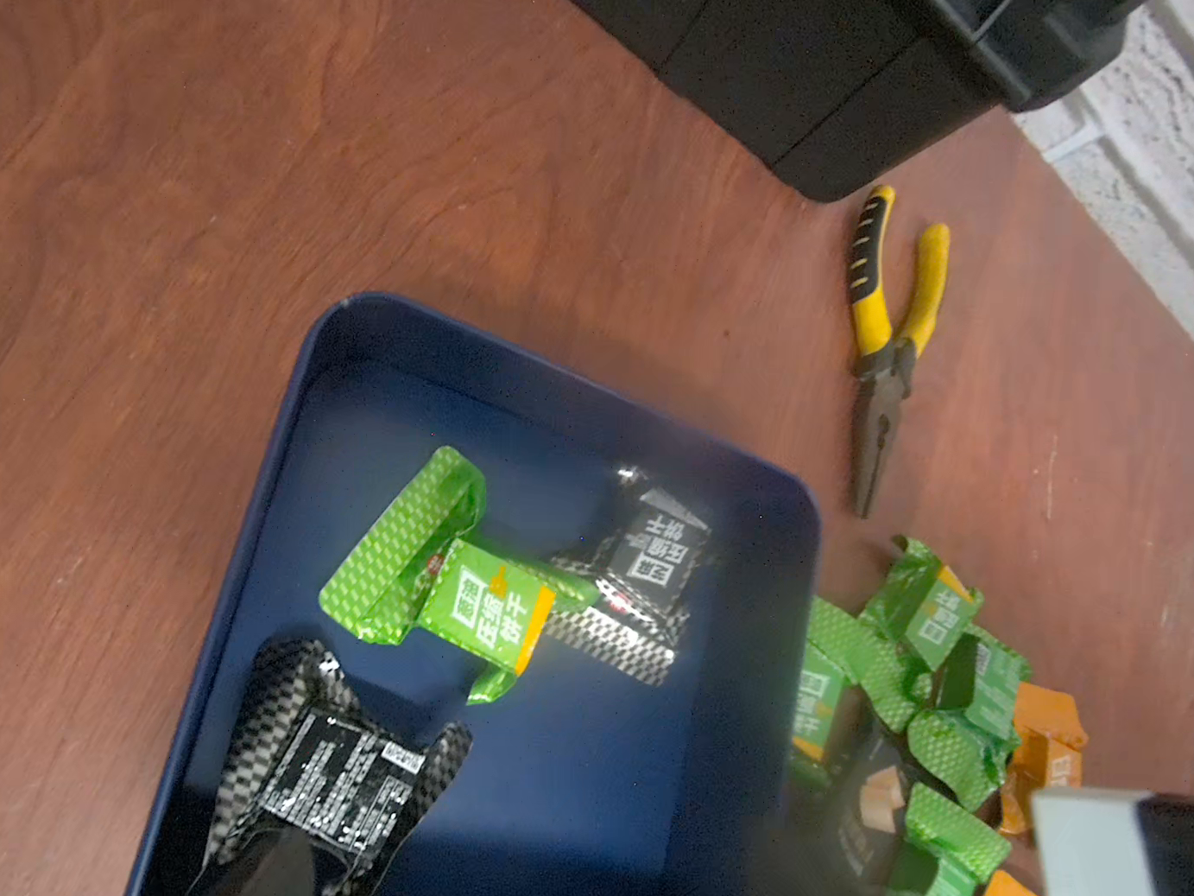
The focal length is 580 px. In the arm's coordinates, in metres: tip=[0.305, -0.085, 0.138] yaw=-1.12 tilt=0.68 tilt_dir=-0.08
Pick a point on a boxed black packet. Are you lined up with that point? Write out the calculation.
Boxed black packet: at (665, 562)
Where the gripper would land if lowered straight down: (407, 699)
Error right in the image ~ 0.095 m
Error up in the image ~ 0.046 m
Image right, in the arm's axes = (cos(yaw), sin(yaw)) = (cos(-1.12), sin(-1.12)) = (0.436, -0.900)
Image up, in the arm's axes = (-sin(yaw), cos(yaw)) = (0.900, 0.436)
Move = error right * image right + error up * image up = 0.095 * (0.436, -0.900) + 0.046 * (0.900, 0.436) = (0.083, -0.065) m
Target = tip + move = (0.305, -0.085) + (0.083, -0.065) = (0.388, -0.150) m
Length of the move = sqrt(0.083**2 + (-0.065)**2) = 0.105 m
Lined up (within 0.02 m)? 0.105 >= 0.02, so no
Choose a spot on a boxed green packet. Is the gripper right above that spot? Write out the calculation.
Boxed green packet: at (481, 615)
Where the gripper would land if lowered straight down: (407, 699)
Error right in the image ~ 0.022 m
Error up in the image ~ 0.028 m
Image right, in the arm's axes = (cos(yaw), sin(yaw)) = (cos(-1.12), sin(-1.12)) = (0.436, -0.900)
Image up, in the arm's axes = (-sin(yaw), cos(yaw)) = (0.900, 0.436)
Move = error right * image right + error up * image up = 0.022 * (0.436, -0.900) + 0.028 * (0.900, 0.436) = (0.035, -0.008) m
Target = tip + move = (0.305, -0.085) + (0.035, -0.008) = (0.340, -0.093) m
Length of the move = sqrt(0.035**2 + (-0.008)**2) = 0.036 m
Lined up (within 0.02 m)? 0.036 >= 0.02, so no
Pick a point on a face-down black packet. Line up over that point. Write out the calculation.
Face-down black packet: at (328, 791)
Where the gripper would land if lowered straight down: (407, 699)
Error right in the image ~ -0.027 m
Error up in the image ~ -0.020 m
Image right, in the arm's axes = (cos(yaw), sin(yaw)) = (cos(-1.12), sin(-1.12)) = (0.436, -0.900)
Image up, in the arm's axes = (-sin(yaw), cos(yaw)) = (0.900, 0.436)
Move = error right * image right + error up * image up = -0.027 * (0.436, -0.900) + (-0.020) * (0.900, 0.436) = (-0.030, 0.016) m
Target = tip + move = (0.305, -0.085) + (-0.030, 0.016) = (0.275, -0.069) m
Length of the move = sqrt((-0.030)**2 + 0.016**2) = 0.034 m
Lined up before the move (within 0.02 m)? 0.034 >= 0.02, so no
